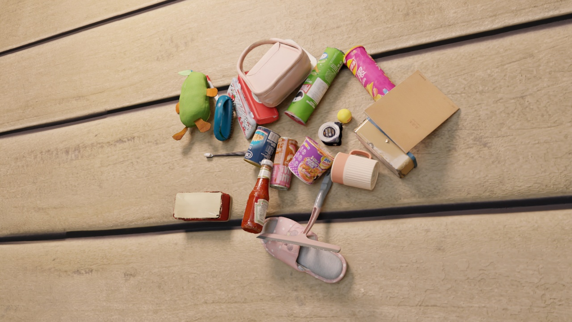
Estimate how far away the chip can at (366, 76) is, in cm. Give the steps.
Edges: (349, 49), (385, 94)
True span across the view ~ 15.8 cm
Apparent span = sqrt((385 - 349)**2 + (94 - 49)**2) = 58 px
Focal length ~ 410 px
Distance = focal length * true span / apparent span = 410 * 15.8 / 58 = 111.7 cm
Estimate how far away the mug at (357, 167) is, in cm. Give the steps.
Edges: (330, 169), (378, 169)
True span across the view ~ 12.7 cm
Apparent span = 378 - 330 = 48 px
Distance = focal length * true span / apparent span = 410 * 12.7 / 48 = 108.5 cm
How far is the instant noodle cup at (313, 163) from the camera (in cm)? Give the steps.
Edges: (322, 147), (298, 178)
True span across the view ~ 10.7 cm
Apparent span = sqrt((322 - 298)**2 + (178 - 147)**2) = 39 px
Distance = focal length * true span / apparent span = 410 * 10.7 / 39 = 112.5 cm
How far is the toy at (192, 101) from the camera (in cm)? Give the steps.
Edges: (193, 71), (180, 139)
True span across the view ~ 22.9 cm
Apparent span = sqrt((193 - 180)**2 + (139 - 71)**2) = 69 px
Distance = focal length * true span / apparent span = 410 * 22.9 / 69 = 136.1 cm
